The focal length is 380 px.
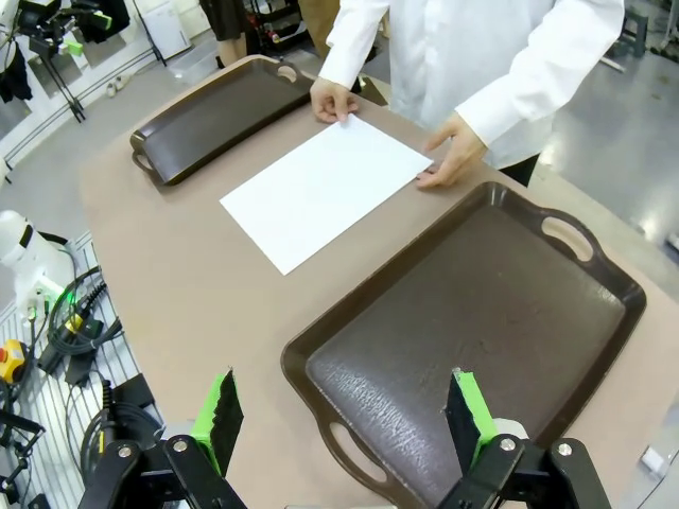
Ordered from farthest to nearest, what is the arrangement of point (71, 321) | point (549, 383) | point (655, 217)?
point (655, 217) → point (71, 321) → point (549, 383)

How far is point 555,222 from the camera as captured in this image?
0.465 m

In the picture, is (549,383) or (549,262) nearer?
(549,383)

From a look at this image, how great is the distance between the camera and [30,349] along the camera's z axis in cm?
65.8

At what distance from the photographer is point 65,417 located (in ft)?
1.937

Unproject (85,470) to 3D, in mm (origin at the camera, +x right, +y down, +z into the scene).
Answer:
(-474, 382, 517)

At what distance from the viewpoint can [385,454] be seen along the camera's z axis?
0.363 m

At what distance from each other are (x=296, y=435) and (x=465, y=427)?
331 mm

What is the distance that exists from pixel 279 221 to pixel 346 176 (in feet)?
0.425

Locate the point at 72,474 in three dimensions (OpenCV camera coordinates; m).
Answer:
(-0.523, 0.410, 0.526)

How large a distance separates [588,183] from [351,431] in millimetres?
1765

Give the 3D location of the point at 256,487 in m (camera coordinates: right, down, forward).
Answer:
(-0.096, 0.249, 0.368)

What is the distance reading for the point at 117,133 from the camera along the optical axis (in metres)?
2.688

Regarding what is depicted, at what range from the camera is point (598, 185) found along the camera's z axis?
1.554 metres

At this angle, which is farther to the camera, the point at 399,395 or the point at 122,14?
the point at 122,14

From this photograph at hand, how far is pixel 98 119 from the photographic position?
2968 mm

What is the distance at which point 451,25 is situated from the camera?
0.530m

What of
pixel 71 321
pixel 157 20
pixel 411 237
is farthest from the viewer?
pixel 157 20

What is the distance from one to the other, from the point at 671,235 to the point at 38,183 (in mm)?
4479

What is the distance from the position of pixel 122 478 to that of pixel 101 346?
753mm

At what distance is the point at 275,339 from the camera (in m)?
0.466

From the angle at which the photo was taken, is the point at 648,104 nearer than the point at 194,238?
No

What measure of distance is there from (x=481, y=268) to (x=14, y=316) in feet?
3.656
